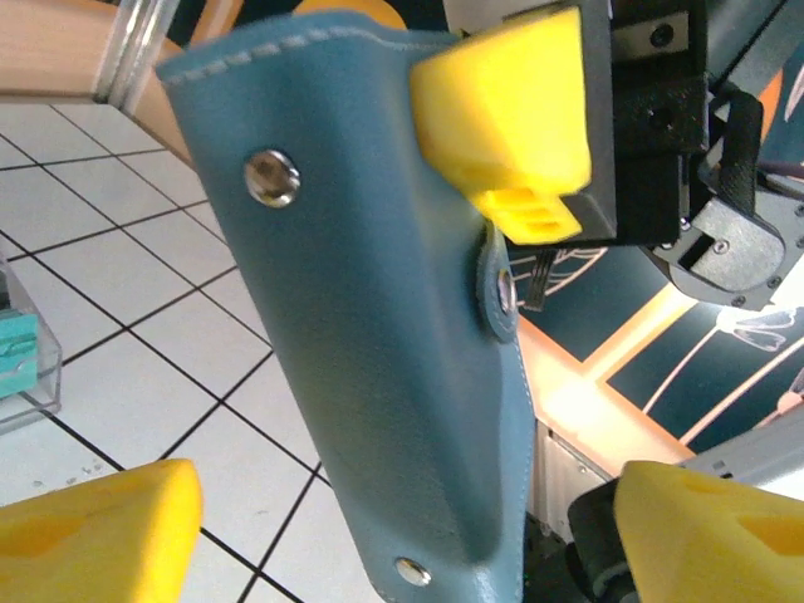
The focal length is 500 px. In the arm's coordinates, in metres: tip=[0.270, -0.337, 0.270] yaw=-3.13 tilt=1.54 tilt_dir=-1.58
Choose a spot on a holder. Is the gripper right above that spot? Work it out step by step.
Holder: pixel (378, 315)
Where the gripper would land: (407, 485)
Gap right in the picture ≈ -0.026 m
Gap up in the picture ≈ -0.007 m (measured parallel to the ground, though from here the point appears above the landing spot)
Picture right, in the arm's axes = (cos(yaw), sin(yaw)) = (cos(-3.13), sin(-3.13)) = (-1.000, -0.012)
Picture up, in the arm's axes = (-sin(yaw), cos(yaw)) = (0.012, -1.000)
Move = gap right × picture right + gap up × picture up = -0.026 × (-1.000, -0.012) + (-0.007) × (0.012, -1.000) = (0.026, 0.007) m
Target = tip + move = (0.270, -0.337) + (0.026, 0.007) = (0.296, -0.330) m
Distance to move = √(0.026² + 0.007²) = 0.027 m
Lined up (within 0.02 m)? 0.027 ≥ 0.02, so no
